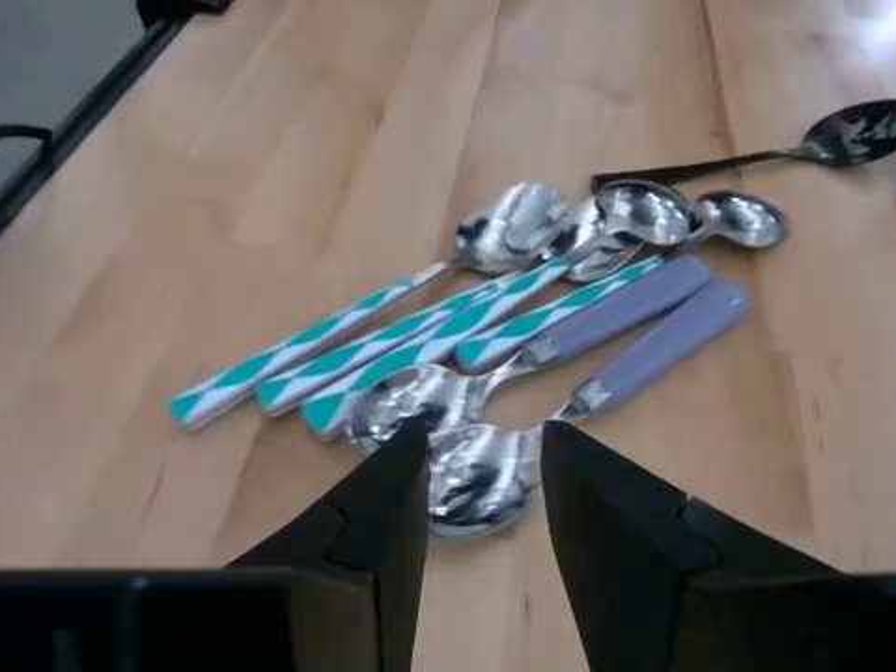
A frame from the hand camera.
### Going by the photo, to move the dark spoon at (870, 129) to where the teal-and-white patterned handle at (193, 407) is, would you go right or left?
left

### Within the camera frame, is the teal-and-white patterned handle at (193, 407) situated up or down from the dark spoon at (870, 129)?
down

